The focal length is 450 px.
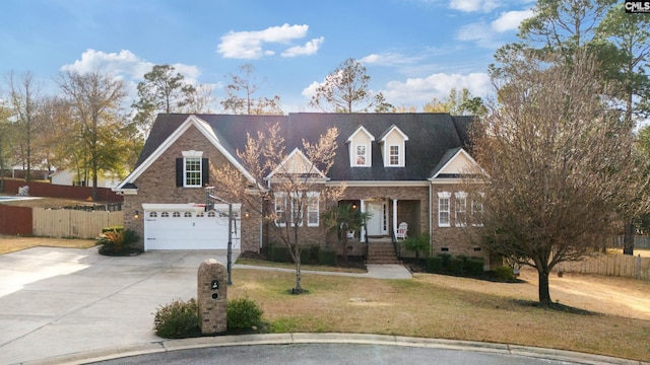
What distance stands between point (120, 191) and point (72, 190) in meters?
30.1

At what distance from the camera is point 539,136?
16.0 metres

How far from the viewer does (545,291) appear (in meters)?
16.4

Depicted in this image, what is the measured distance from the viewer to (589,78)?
59.5 feet

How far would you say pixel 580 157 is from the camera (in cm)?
1555

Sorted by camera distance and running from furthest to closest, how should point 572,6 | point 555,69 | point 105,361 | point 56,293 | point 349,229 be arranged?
1. point 572,6
2. point 349,229
3. point 555,69
4. point 56,293
5. point 105,361

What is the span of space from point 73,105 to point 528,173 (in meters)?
42.1

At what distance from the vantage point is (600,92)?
22438mm

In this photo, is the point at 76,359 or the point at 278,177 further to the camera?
the point at 278,177

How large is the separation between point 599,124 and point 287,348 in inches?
583

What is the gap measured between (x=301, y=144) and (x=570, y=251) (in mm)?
16553

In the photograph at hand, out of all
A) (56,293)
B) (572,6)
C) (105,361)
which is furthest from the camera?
(572,6)

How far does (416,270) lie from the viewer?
2362cm

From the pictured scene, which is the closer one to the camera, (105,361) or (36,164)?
(105,361)

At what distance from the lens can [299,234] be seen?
25.4 metres

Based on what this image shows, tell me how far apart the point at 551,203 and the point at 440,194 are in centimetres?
1146

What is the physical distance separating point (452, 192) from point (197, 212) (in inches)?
578

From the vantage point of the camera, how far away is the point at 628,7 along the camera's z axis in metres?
13.3

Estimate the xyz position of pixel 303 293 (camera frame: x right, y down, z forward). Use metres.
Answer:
(-0.78, 3.97, 15.95)

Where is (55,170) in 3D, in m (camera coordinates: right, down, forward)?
(-39.42, -1.71, 65.25)

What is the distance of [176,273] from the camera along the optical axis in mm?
18922

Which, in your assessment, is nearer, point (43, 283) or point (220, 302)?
point (220, 302)

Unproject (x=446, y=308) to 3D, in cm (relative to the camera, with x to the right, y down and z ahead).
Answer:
(374, 390, 1377)
